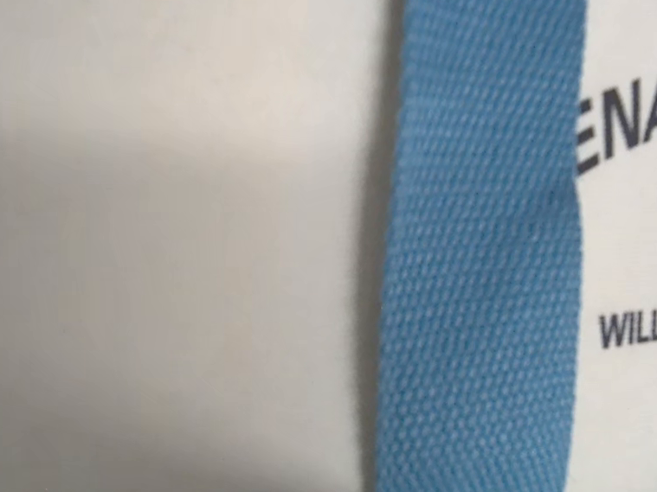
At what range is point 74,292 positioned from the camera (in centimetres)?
7.5

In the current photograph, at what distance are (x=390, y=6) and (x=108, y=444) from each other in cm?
6.9

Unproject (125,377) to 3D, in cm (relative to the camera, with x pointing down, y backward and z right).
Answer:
(1.7, -8.0, -2.7)

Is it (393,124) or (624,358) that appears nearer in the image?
(393,124)

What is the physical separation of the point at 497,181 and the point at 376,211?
0.81 inches

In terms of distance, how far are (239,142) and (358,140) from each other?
0.018 meters

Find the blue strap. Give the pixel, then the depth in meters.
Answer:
(486, 193), 0.093 meters

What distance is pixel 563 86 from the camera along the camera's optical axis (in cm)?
9.5

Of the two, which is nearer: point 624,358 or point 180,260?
point 180,260

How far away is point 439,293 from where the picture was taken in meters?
0.093

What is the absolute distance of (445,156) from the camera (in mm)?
90

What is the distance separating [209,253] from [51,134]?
0.076ft

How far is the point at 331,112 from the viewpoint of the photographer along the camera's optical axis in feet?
0.274

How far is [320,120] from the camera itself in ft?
0.272

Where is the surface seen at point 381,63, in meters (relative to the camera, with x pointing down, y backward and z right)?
(-0.025, -0.085, 0.008)

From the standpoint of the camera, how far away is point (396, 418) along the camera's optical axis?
93 mm

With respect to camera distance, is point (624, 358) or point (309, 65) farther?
point (624, 358)

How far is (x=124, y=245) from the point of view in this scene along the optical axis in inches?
3.01
